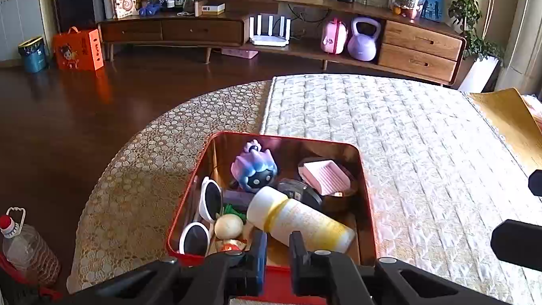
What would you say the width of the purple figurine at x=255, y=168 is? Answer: 5.0 cm.
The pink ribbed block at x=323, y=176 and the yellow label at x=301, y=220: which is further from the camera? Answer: The pink ribbed block.
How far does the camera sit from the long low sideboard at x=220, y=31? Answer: 174.4 cm.
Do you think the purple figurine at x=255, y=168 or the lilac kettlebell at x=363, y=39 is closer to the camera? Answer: The purple figurine.
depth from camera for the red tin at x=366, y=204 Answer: 29.7 cm.
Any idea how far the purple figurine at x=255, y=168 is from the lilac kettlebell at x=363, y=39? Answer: 159.1 cm.
